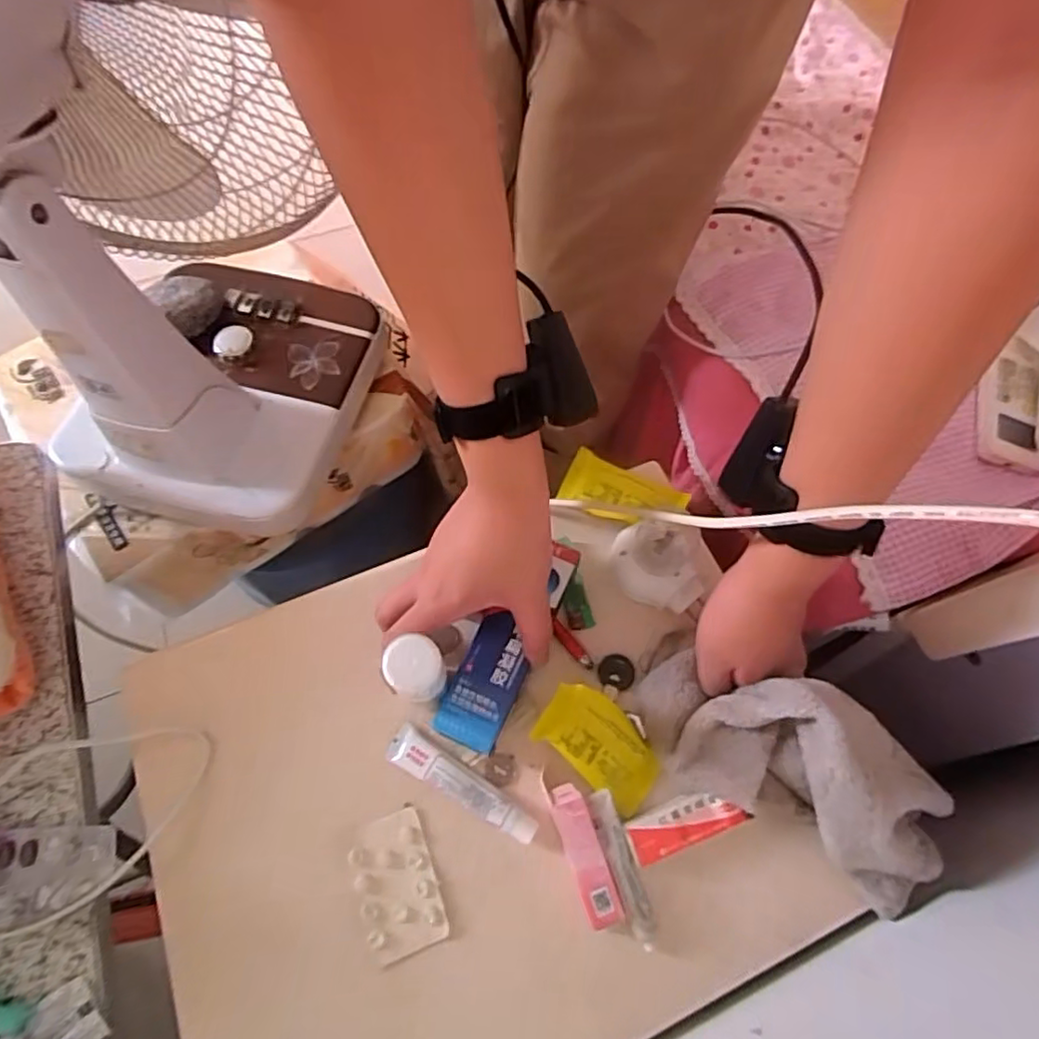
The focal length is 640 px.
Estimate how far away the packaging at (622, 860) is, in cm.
42.2
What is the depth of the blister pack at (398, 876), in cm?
42.6
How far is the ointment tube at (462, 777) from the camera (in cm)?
44.5
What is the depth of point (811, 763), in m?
0.369
